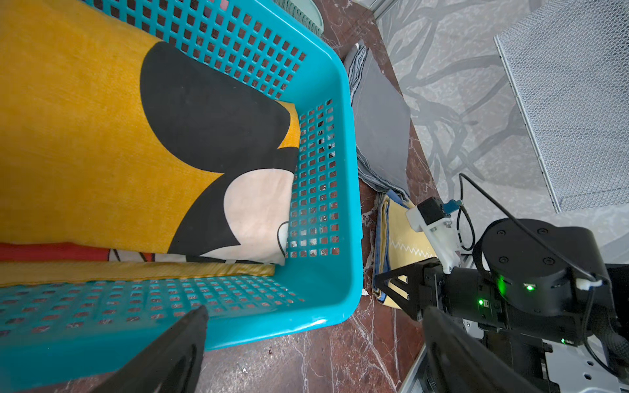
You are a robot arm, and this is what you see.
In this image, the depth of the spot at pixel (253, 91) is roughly 24.7 centimetres.
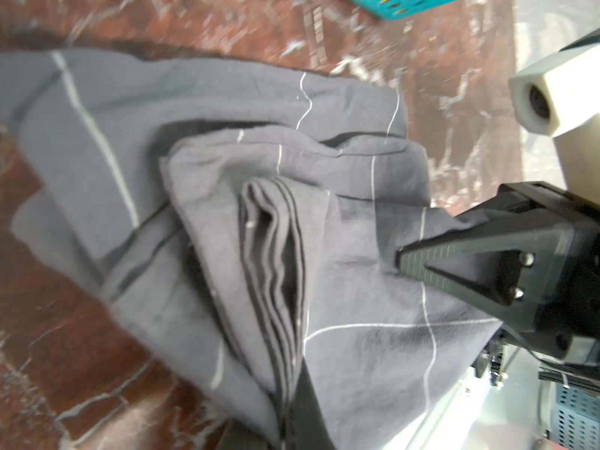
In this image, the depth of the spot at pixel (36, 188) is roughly 8.0 centimetres.
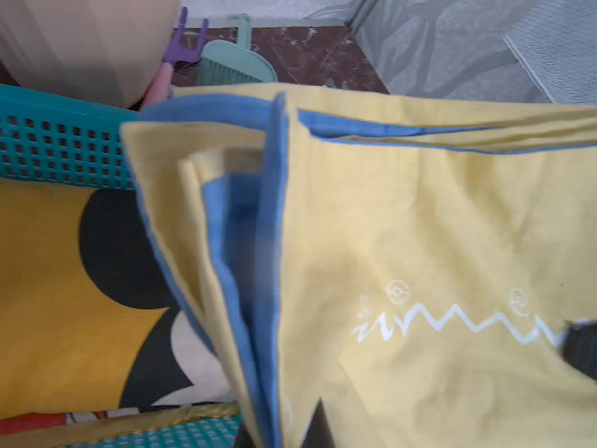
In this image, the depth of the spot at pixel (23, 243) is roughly 24.2 centimetres.
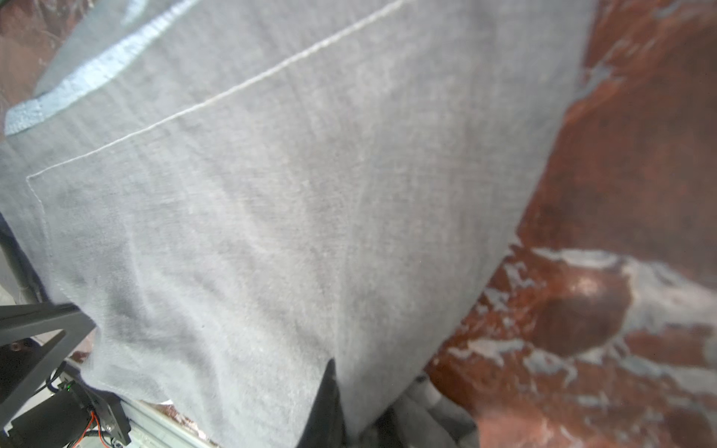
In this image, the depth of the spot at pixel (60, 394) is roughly 34.4 centimetres.
